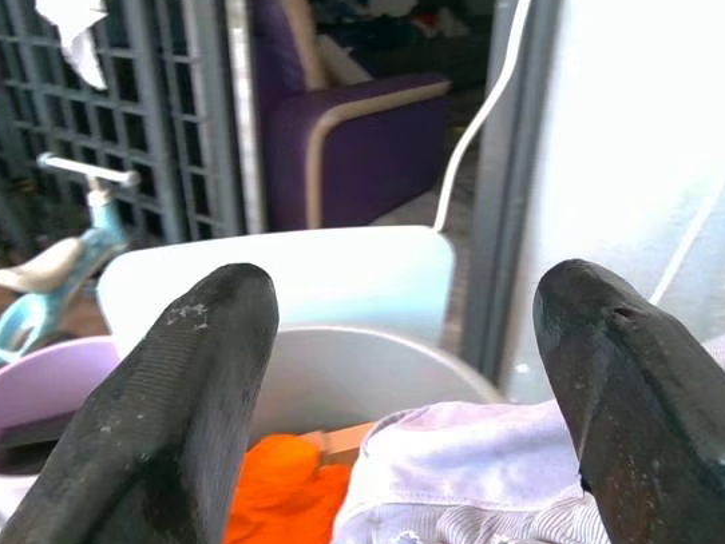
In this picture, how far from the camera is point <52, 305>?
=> 1.240 metres
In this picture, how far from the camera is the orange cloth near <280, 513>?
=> 0.467 metres
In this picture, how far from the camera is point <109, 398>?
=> 0.062 metres
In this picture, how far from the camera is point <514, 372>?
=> 1.032 metres
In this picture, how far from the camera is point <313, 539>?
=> 0.450 metres
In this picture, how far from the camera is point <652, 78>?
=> 0.728 metres
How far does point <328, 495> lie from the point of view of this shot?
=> 0.468 metres
